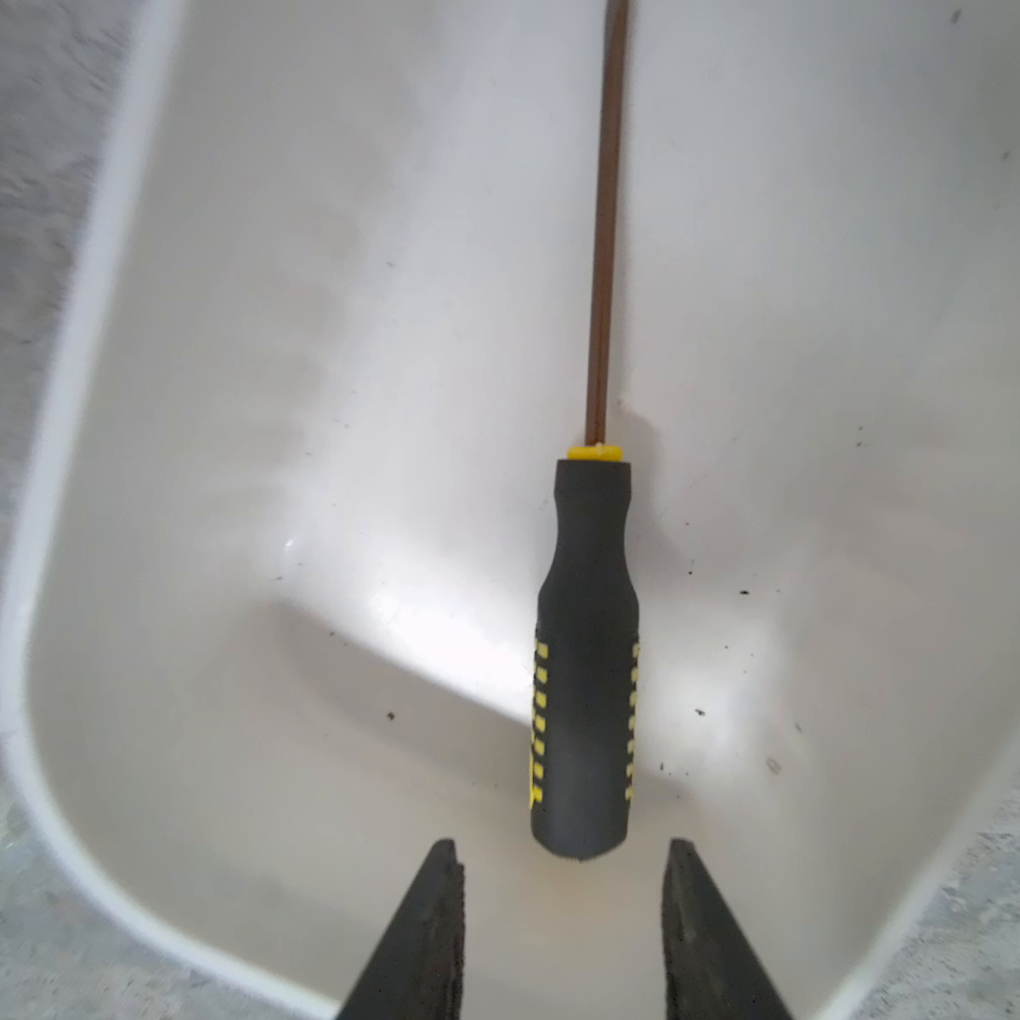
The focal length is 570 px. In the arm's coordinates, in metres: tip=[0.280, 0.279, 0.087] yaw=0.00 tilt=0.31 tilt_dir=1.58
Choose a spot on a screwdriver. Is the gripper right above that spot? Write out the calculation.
Screwdriver: at (587, 649)
Where the gripper would land: (589, 730)
Error right in the image ~ -0.001 m
Error up in the image ~ 0.018 m
Image right, in the arm's axes = (cos(yaw), sin(yaw)) = (cos(0.00), sin(0.00)) = (1.000, 0.000)
Image up, in the arm's axes = (-sin(yaw), cos(yaw)) = (0.000, 1.000)
Move = error right * image right + error up * image up = -0.001 * (1.000, 0.000) + 0.018 * (0.000, 1.000) = (-0.001, 0.018) m
Target = tip + move = (0.280, 0.279) + (-0.001, 0.018) = (0.279, 0.297) m
Length of the move = sqrt((-0.001)**2 + 0.018**2) = 0.018 m
Lined up (within 0.02 m)? 0.018 < 0.02, so yes
